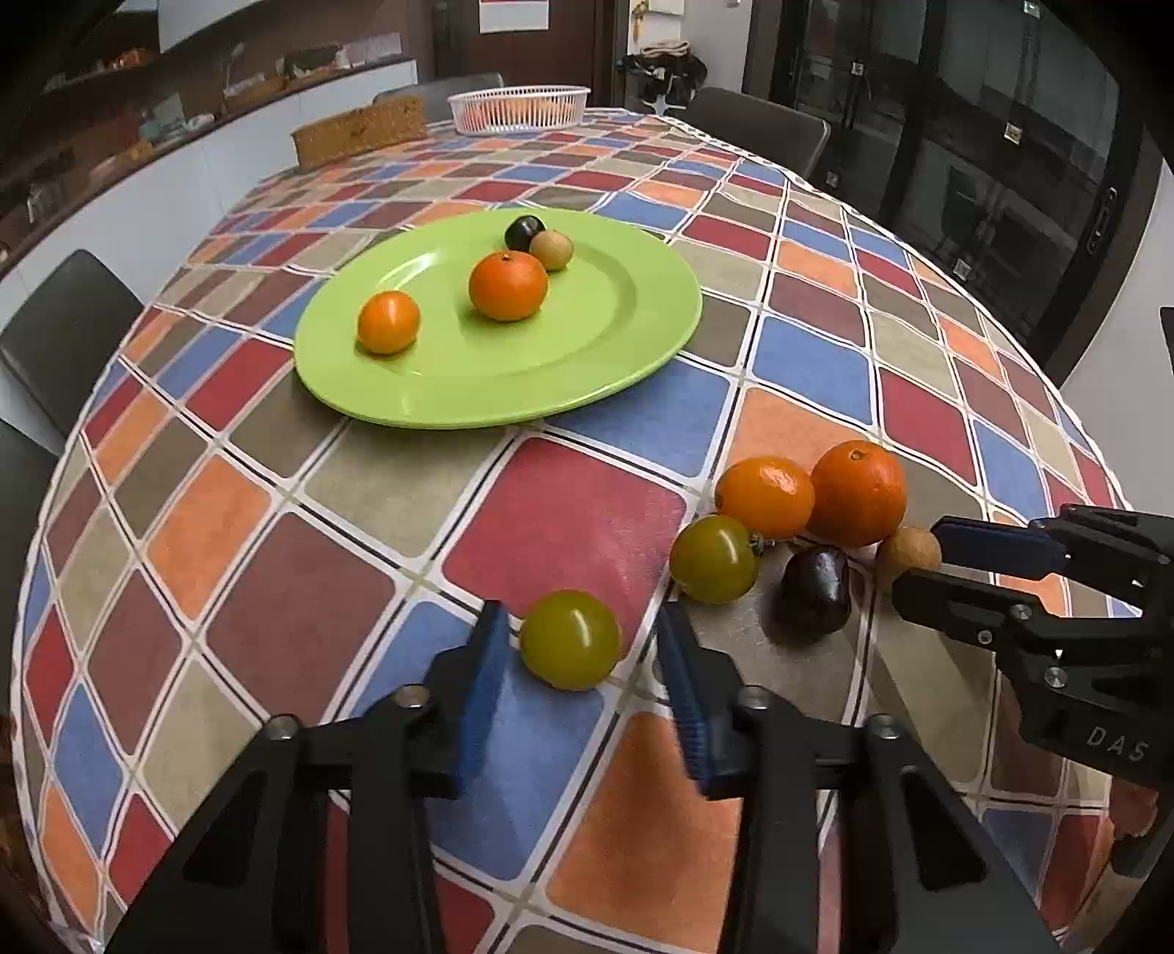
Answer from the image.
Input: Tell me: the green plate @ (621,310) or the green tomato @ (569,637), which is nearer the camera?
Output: the green tomato
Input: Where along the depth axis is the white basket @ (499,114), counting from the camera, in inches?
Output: 21.8 in
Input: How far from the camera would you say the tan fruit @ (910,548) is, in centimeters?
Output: 12.4 cm
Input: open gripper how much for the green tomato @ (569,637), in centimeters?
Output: 2.7 cm
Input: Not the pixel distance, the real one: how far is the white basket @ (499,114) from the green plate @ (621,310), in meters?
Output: 0.674 m
